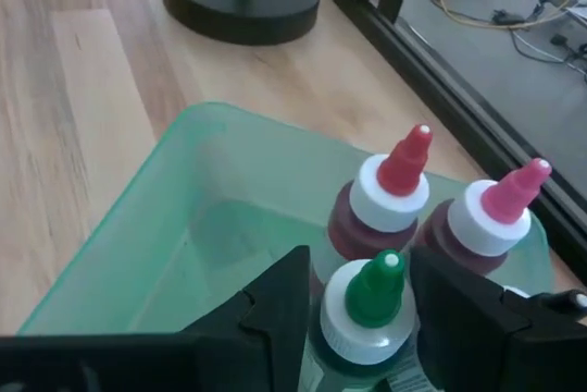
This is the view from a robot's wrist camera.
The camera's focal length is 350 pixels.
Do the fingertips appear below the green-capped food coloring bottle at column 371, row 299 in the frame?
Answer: No.
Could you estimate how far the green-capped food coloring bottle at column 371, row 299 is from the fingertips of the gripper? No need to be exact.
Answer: The distance separating the green-capped food coloring bottle at column 371, row 299 from the fingertips is 0.02 m.
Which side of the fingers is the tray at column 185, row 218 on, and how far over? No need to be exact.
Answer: Compared with the fingertips, the tray at column 185, row 218 sits off to the side by 0.09 m left.
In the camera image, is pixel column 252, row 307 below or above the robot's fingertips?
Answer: Pixel column 252, row 307 appears below the robot's fingertips in the camera image.
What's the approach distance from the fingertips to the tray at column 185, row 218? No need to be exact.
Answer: The gripper's remaining advance to be level with the tray at column 185, row 218 is 0.09 m.
